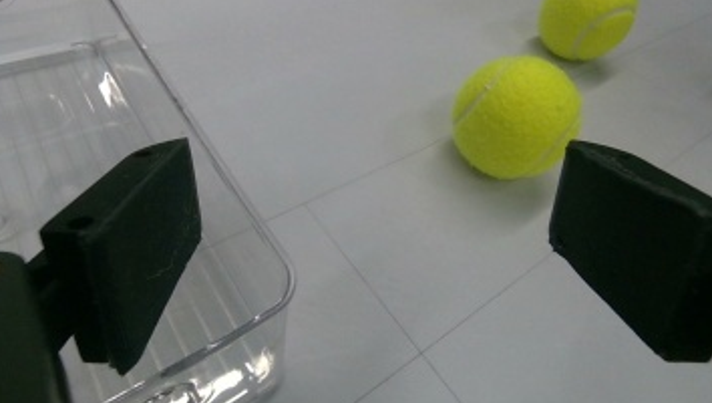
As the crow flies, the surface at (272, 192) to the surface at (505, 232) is 12 cm.
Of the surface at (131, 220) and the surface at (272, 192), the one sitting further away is the surface at (272, 192).
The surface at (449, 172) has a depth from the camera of 25 cm.
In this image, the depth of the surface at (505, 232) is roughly 23 cm.
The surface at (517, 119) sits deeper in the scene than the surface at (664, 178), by 13 cm.
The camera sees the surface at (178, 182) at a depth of 9 cm.
